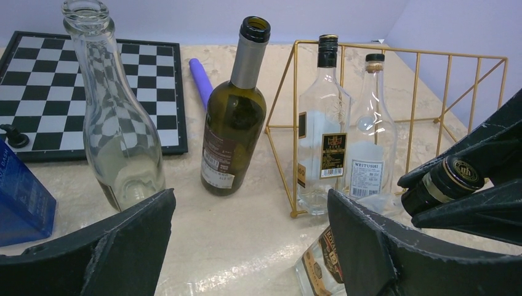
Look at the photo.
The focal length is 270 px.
Question: Width across the dark cap at 254,30, please. Report lengths in m. Format: JSON
Answer: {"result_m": 0.027}

Question: What's the depth of the dark cap at 254,30 in this frame? Report lengths in m. Format: JSON
Answer: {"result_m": 0.236}

Question: Checking: how far is the wine bottle at 325,101 from my camera right now? Report lengths in m. Format: JSON
Answer: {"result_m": 0.388}

